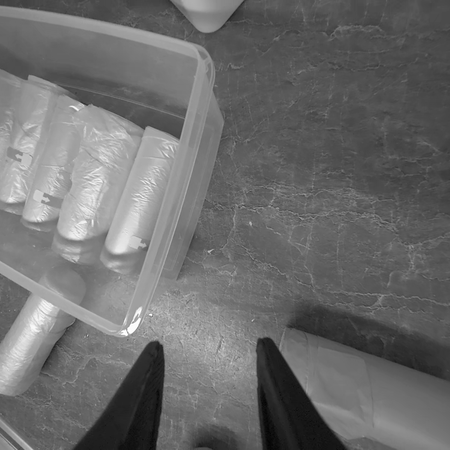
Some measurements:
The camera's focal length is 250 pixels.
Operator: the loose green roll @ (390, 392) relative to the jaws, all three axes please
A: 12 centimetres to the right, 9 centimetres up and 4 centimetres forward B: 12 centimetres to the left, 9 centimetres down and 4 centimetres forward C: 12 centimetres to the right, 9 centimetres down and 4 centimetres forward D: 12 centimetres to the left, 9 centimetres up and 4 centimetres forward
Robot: C
